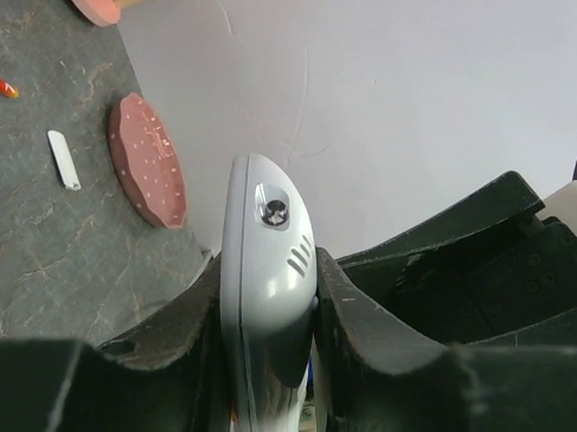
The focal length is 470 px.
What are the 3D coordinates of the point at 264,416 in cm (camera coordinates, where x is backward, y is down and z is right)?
(-10.9, 4.6, -0.6)

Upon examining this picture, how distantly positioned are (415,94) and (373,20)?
5.42 inches

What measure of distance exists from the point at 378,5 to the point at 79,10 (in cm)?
44.5

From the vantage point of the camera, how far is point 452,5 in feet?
2.384

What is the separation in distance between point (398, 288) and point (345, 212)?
622 mm

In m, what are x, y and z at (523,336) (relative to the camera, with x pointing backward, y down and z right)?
(-0.174, 0.045, 0.087)

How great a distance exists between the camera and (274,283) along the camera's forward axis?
0.329ft

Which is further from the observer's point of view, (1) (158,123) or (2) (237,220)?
(1) (158,123)

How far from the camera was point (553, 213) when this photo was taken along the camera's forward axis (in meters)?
0.210

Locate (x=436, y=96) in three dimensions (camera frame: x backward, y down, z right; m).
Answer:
(-0.772, -0.200, 0.247)

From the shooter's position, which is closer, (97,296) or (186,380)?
(186,380)

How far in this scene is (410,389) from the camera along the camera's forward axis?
0.141 ft

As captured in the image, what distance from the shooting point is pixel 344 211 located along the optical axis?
32.84 inches

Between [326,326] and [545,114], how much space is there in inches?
32.43

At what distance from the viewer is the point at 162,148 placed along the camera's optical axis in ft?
2.331

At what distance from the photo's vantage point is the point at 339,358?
75 millimetres

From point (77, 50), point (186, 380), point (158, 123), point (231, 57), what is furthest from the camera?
point (231, 57)

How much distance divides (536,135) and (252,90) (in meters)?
0.487

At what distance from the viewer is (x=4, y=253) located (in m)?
0.336

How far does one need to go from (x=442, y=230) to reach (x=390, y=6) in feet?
2.078

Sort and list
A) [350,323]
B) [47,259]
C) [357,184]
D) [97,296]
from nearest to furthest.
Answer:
[350,323], [47,259], [97,296], [357,184]

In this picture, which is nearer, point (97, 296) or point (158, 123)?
point (97, 296)

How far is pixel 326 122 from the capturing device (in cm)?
78.7
